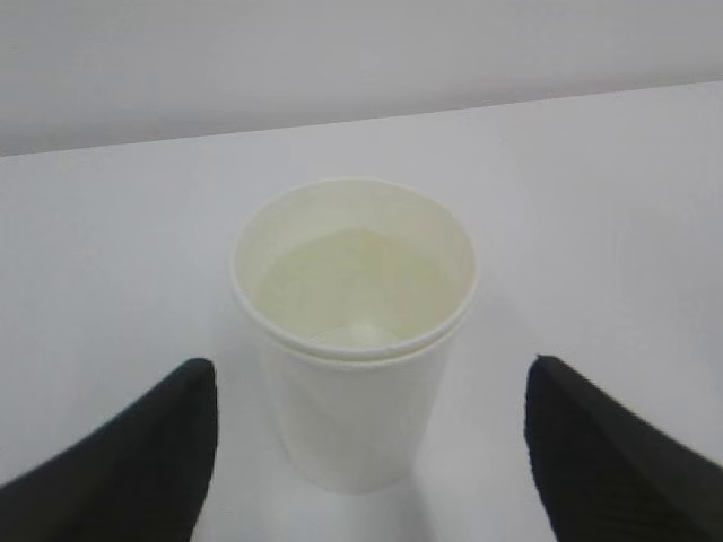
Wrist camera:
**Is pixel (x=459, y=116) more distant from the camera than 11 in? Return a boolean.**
true

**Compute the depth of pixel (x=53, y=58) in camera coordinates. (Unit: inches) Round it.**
Estimated at 14 in.

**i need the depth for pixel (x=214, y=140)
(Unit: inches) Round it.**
Somewhere near 15 in.

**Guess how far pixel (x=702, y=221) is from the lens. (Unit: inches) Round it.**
Looks like 13 in.

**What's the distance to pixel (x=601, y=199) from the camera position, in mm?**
Its depth is about 336 mm.

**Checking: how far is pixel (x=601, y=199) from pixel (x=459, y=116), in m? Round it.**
Straight line: 0.13 m.

